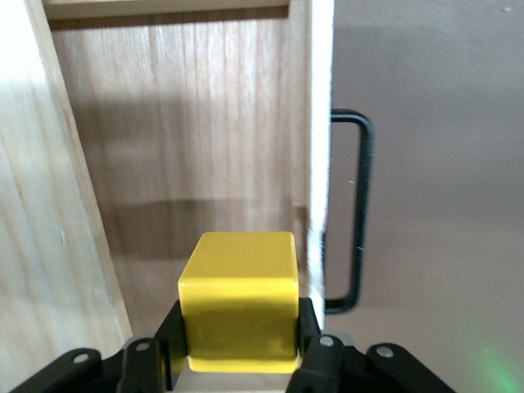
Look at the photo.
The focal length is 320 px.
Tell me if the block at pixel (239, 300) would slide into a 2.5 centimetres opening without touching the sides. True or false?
False.
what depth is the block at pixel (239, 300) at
It's 12.8 centimetres away.
